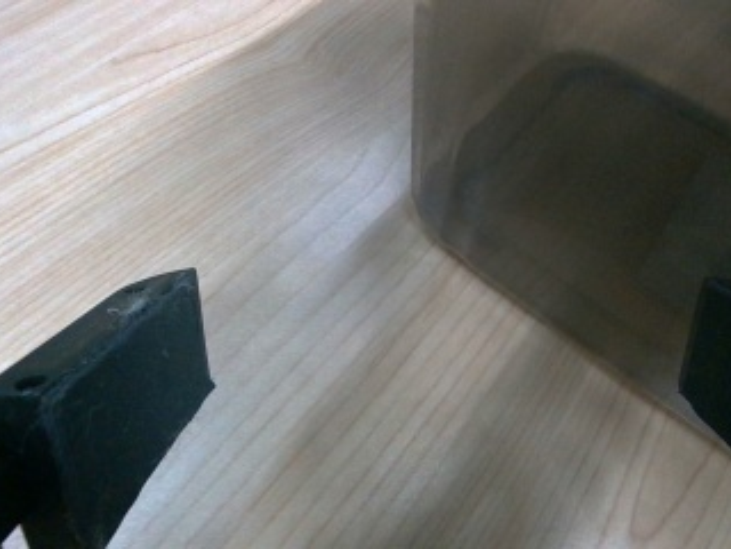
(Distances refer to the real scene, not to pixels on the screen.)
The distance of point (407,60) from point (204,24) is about 8.3 cm.
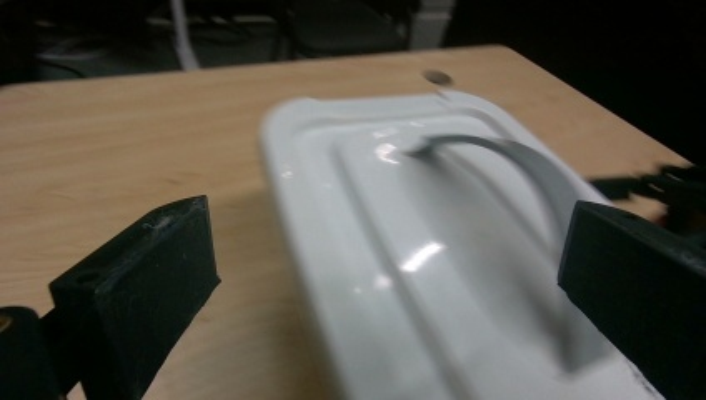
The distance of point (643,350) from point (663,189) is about 30.1 cm.
